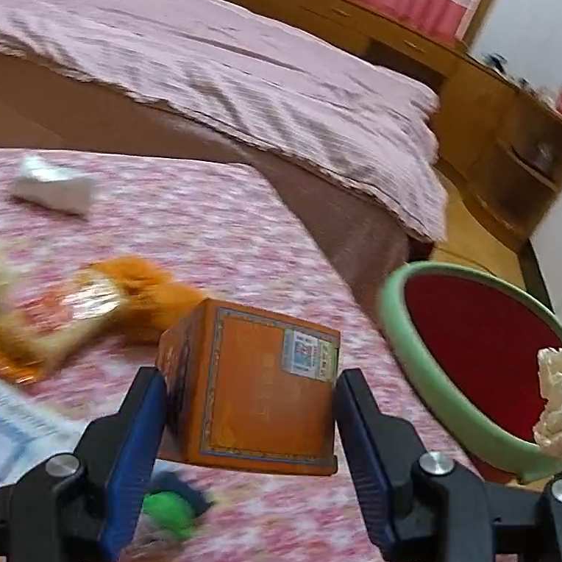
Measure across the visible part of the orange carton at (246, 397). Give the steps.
Actual size ≈ 4.1 cm
Edge pixels: (244, 472), (250, 306)
Size in pixels = sqrt((250 - 244)^2 + (472 - 306)^2) = 166 px
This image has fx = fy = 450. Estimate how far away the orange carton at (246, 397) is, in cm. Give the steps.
Depth = focal length * actual size / size in pixels = 450 * 4.1 / 166 = 11.1 cm
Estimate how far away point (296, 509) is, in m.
0.209
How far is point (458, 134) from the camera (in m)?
2.681
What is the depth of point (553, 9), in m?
2.349
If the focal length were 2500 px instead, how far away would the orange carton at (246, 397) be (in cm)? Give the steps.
Depth = focal length * actual size / size in pixels = 2500 * 4.1 / 166 = 61.7 cm
